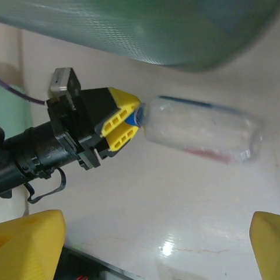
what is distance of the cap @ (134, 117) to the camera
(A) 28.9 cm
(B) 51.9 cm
A
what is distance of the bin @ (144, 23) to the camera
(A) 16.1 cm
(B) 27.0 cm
A
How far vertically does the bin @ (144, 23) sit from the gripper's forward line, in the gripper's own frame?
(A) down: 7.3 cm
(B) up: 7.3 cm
B
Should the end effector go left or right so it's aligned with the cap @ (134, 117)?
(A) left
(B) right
A
